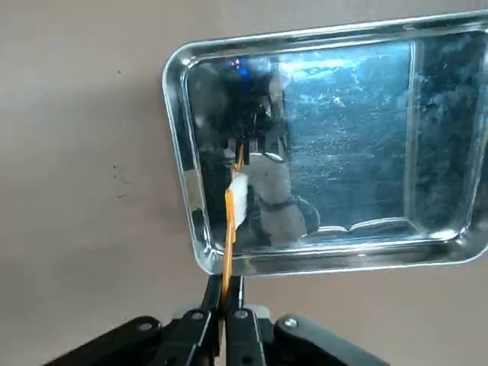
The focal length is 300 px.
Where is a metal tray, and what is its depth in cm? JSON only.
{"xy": [361, 118], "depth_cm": 24.1}
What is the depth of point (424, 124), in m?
0.241
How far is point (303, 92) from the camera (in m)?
0.234
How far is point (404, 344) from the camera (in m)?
0.335
